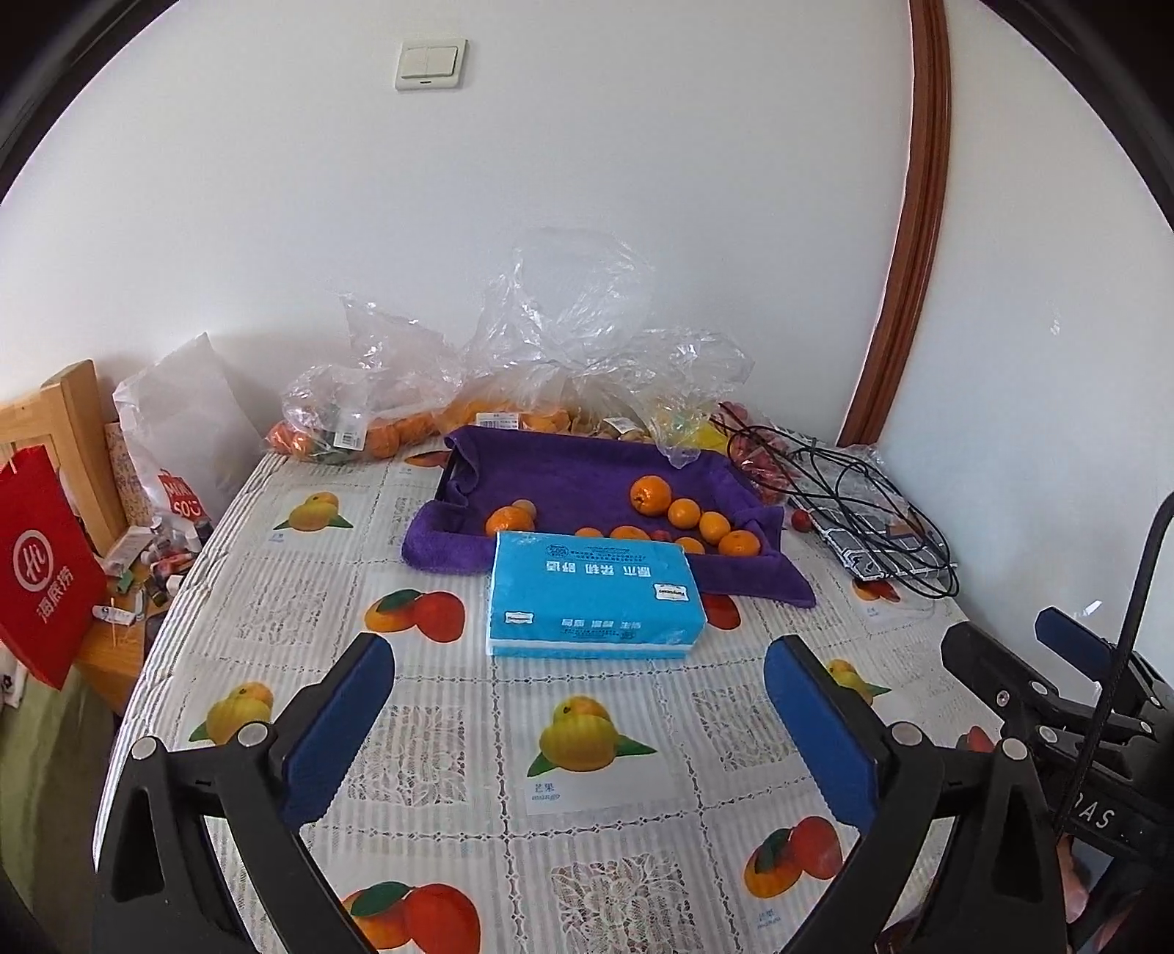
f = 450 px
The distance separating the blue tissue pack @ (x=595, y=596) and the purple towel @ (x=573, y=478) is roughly two hundred forty-five millimetres.
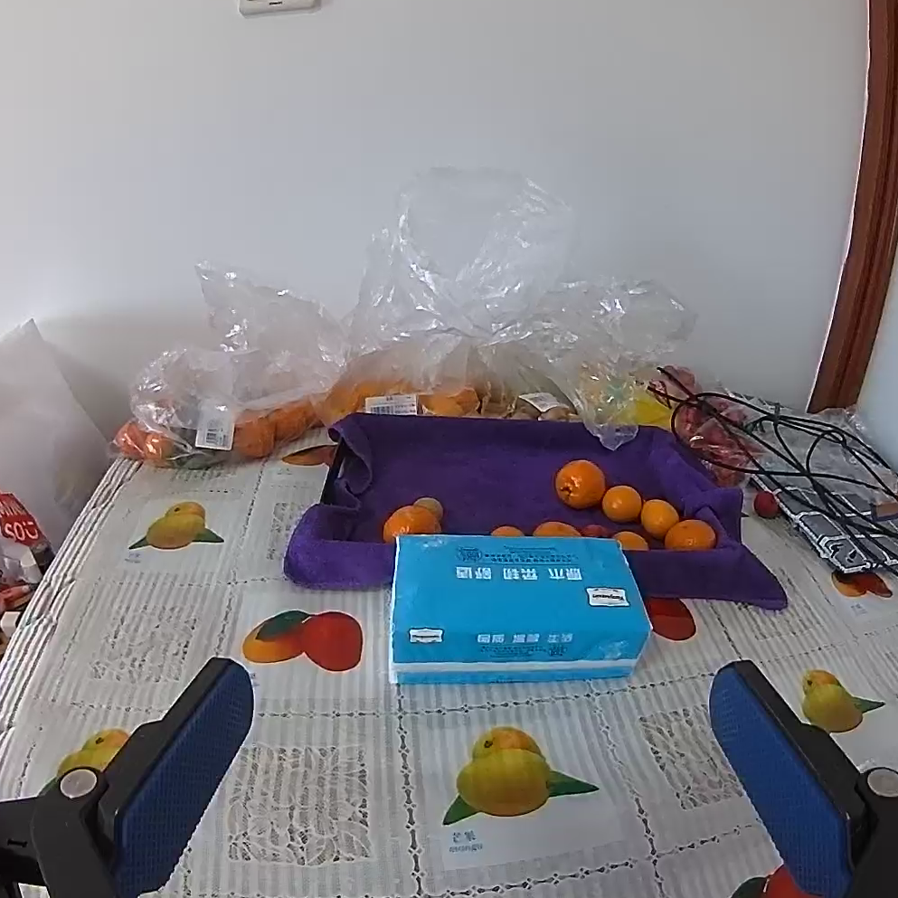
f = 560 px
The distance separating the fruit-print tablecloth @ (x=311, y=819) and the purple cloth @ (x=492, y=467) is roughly three hundred seventy-four millimetres.
